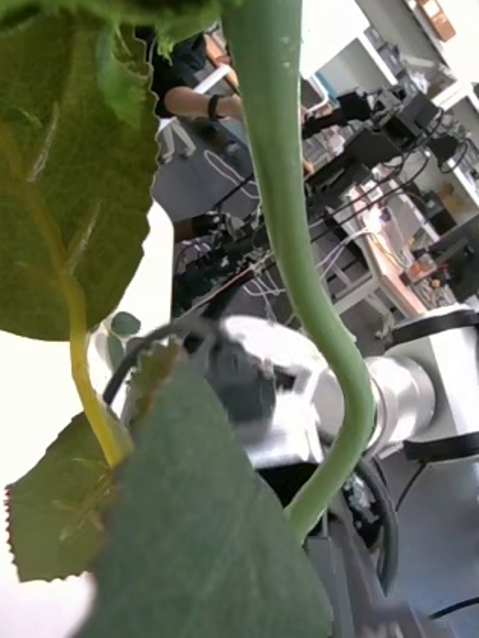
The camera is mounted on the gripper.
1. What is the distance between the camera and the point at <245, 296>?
Somewhere near 316.8 cm.
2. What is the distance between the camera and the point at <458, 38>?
Somewhere near 474.4 cm.
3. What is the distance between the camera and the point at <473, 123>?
Somewhere near 504.1 cm.
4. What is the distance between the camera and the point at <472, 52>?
Somewhere near 482.2 cm.
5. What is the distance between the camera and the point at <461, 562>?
Somewhere near 342.9 cm.
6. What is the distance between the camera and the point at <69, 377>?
Somewhere near 63.1 cm.
